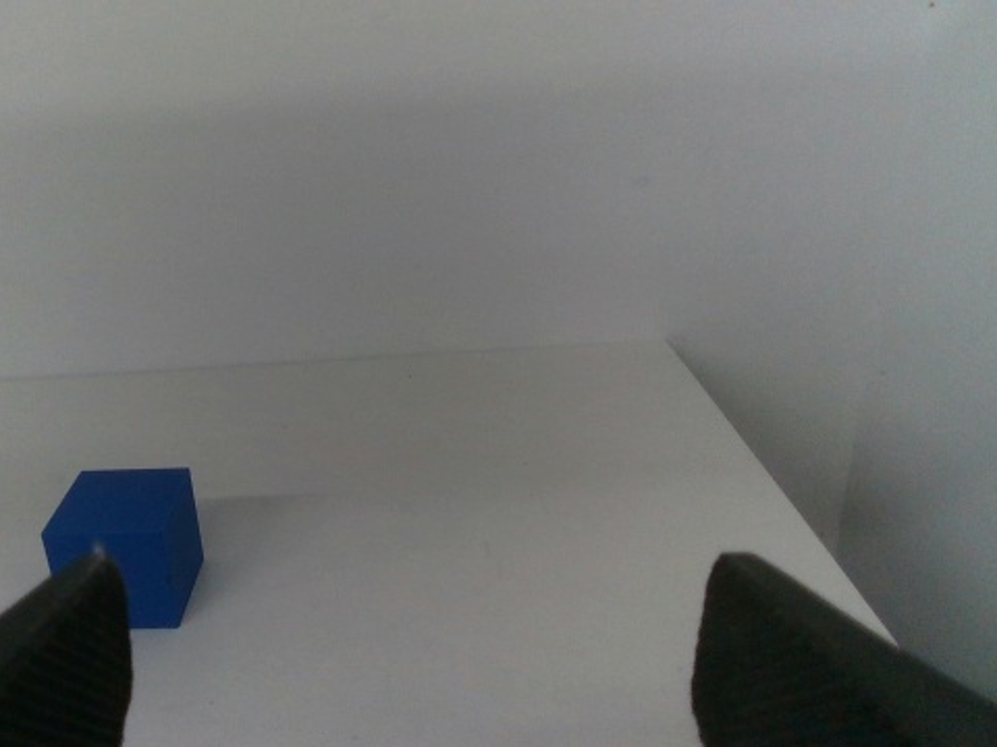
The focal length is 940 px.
For alignment with the blue cube, would you move the gripper left or right? Tell me briefly. The blue cube lies to the gripper's left.
If the hand keeps moving straight where it points, how far until the fingertips are level with the blue cube? [millimeters] Tell me briefly. To be level with the blue cube, the gripper must still advance 239 mm.
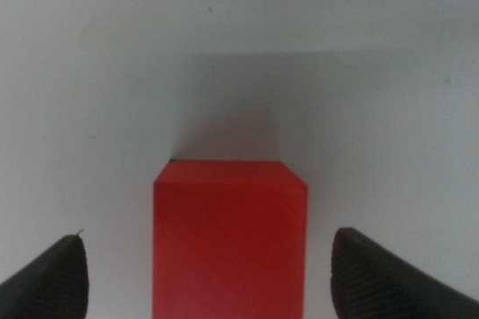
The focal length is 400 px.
If the hand keeps moving straight where it points, how far until the fingertips are level with the red cube? [millimeters] Tell me briefly. To be level with the red cube, the gripper must still advance 14 mm.
